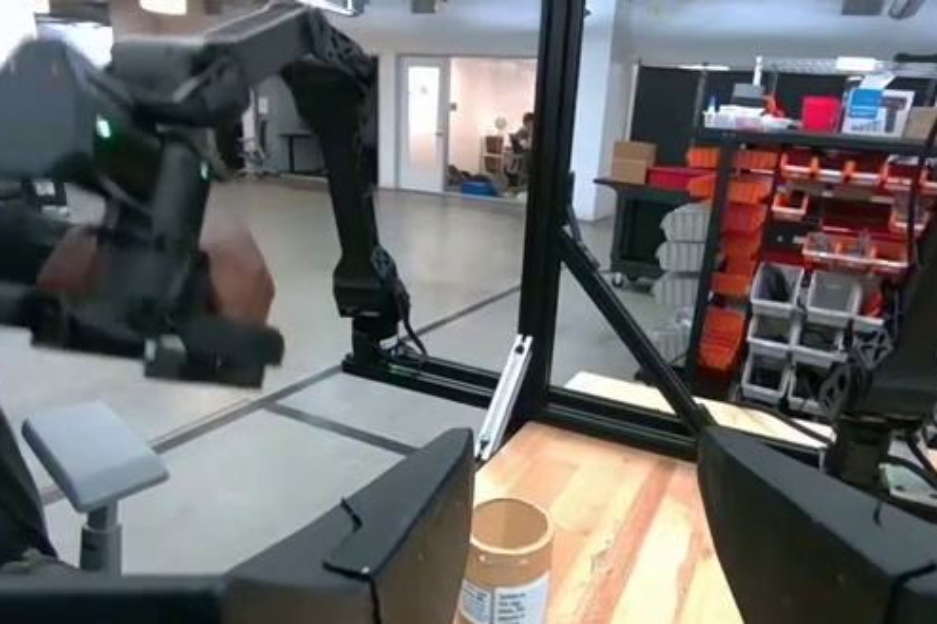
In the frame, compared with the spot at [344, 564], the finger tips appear higher.
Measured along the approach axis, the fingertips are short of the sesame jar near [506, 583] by 19 cm.
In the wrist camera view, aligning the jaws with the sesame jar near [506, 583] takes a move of 2 cm left and 20 cm down.
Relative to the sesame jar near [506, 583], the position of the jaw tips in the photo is higher.
